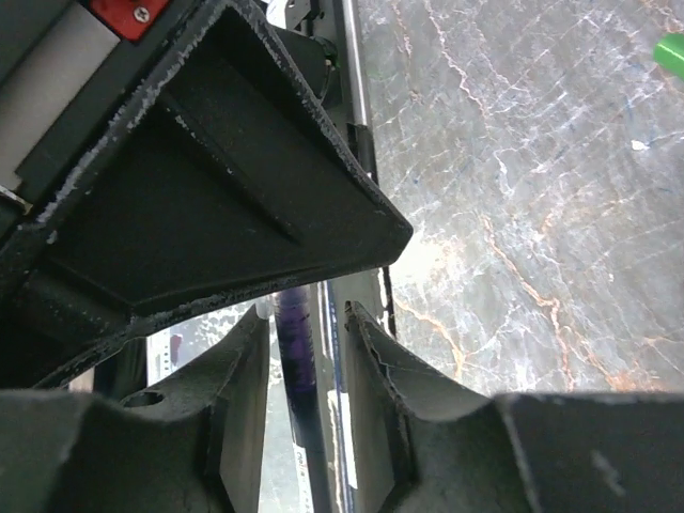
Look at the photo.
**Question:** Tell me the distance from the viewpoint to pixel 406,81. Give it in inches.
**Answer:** 12.5

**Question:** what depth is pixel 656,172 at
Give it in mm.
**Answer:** 202

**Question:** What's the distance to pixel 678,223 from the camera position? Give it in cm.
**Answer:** 19.6

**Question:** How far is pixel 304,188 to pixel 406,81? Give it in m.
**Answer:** 0.240

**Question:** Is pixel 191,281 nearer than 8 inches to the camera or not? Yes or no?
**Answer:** Yes.

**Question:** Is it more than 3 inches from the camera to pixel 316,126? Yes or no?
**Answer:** Yes.

